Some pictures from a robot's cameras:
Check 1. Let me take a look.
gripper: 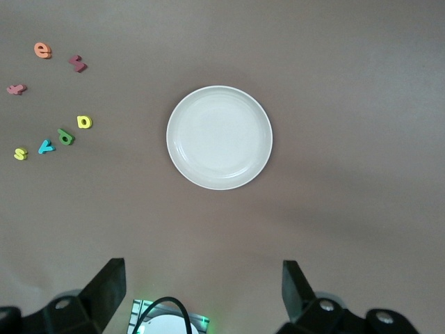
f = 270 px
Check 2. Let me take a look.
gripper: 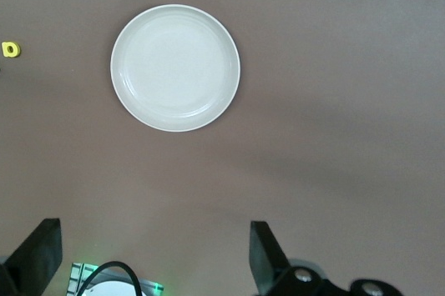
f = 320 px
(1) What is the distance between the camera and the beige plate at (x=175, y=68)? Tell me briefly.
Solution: It's about 0.513 metres away.
